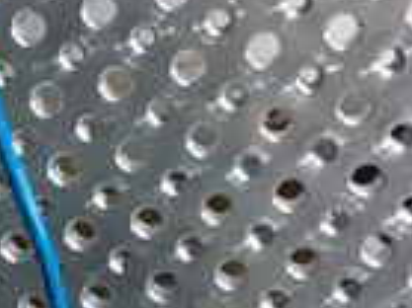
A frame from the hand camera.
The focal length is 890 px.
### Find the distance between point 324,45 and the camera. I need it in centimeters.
That's 24.2 centimeters.

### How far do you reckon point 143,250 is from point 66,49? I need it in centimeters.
It's about 6.1 centimeters.

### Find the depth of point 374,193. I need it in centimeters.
Approximately 25.0 centimeters.

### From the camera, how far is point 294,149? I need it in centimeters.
That's 24.8 centimeters.

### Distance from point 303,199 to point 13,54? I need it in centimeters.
Best guess: 8.9 centimeters.

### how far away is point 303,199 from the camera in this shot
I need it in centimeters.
About 25.2 centimeters.

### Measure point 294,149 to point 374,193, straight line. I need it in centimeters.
About 2.5 centimeters.

